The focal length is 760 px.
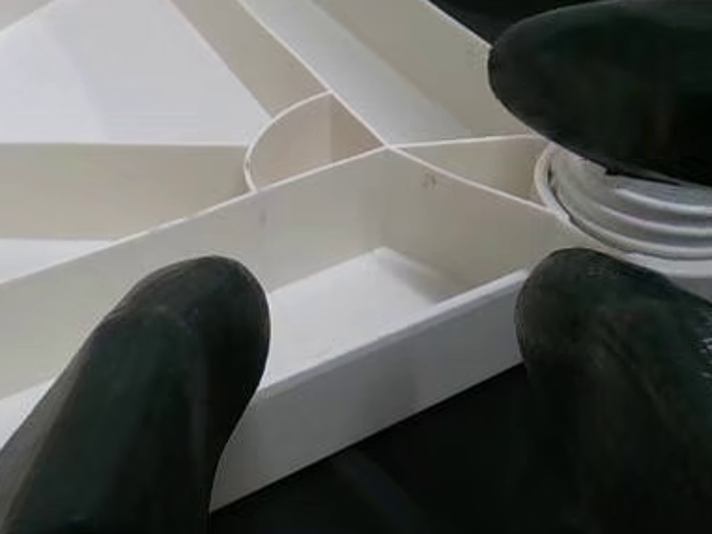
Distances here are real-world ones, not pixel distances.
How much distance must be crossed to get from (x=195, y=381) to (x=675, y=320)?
45 millimetres

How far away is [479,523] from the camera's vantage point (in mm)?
146

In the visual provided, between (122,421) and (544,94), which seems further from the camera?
(544,94)

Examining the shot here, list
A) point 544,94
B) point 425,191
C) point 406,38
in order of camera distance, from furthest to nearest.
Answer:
point 406,38 → point 425,191 → point 544,94

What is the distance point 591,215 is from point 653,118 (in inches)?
1.21

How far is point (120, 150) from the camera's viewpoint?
178 mm

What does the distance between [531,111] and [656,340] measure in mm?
68

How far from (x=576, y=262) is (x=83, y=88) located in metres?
0.214

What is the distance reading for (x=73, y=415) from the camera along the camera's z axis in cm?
6.2

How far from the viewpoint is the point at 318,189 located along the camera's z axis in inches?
6.49

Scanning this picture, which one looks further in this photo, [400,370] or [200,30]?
[200,30]

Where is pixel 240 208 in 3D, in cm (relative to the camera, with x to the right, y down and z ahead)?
(-2.5, -1.3, 16.6)

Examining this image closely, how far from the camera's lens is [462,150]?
175 millimetres

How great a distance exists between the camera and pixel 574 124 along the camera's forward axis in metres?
0.122

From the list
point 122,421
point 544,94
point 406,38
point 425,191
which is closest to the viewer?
point 122,421

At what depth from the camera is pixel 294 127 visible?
7.39 inches

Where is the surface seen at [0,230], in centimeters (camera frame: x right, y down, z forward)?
(-9.2, -0.9, 19.4)

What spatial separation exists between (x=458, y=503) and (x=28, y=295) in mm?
92

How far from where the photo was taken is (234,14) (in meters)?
0.244

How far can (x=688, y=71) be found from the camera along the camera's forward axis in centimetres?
10.2

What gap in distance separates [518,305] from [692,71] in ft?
0.127

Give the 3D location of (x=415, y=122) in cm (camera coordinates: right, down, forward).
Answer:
(1.7, -4.3, 22.6)

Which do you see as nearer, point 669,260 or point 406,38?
point 669,260
